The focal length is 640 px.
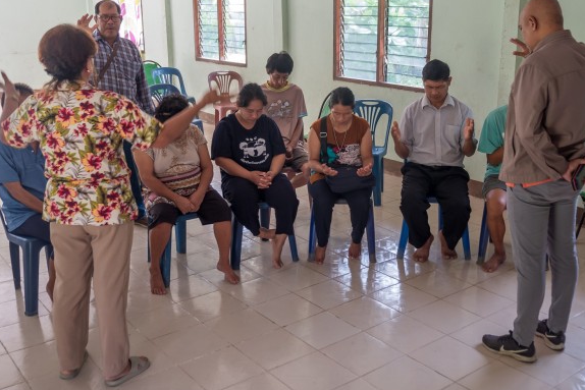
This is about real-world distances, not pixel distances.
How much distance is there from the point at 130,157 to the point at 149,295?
2.80 ft

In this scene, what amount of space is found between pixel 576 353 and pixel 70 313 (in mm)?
2212

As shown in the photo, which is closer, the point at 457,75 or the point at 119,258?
the point at 119,258

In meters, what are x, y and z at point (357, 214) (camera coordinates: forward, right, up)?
(3.89, 0.39, -0.12)

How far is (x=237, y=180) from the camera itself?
381cm

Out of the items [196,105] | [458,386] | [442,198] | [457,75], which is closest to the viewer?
[196,105]

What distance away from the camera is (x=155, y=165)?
3.57 m

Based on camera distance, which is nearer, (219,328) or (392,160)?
(219,328)

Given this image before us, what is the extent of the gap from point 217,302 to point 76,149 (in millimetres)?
1400

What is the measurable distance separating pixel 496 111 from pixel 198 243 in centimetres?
211

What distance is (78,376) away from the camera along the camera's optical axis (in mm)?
2774

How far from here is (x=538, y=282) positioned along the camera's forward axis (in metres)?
2.72

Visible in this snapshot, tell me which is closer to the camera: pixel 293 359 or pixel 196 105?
pixel 196 105

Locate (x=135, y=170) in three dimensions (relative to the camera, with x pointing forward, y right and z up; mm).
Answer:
(3761, -921, 144)

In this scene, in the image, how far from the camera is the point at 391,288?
141 inches

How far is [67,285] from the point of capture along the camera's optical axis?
256 cm

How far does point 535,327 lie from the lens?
281 cm

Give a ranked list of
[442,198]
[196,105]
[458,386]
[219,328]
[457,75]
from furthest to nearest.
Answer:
[457,75]
[442,198]
[219,328]
[458,386]
[196,105]

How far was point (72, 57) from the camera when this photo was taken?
2.30 m

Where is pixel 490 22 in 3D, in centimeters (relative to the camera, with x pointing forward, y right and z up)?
(481, 150, 131)

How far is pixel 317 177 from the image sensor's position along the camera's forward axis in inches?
156

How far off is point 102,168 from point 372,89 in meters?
3.97

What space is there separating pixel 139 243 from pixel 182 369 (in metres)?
1.69
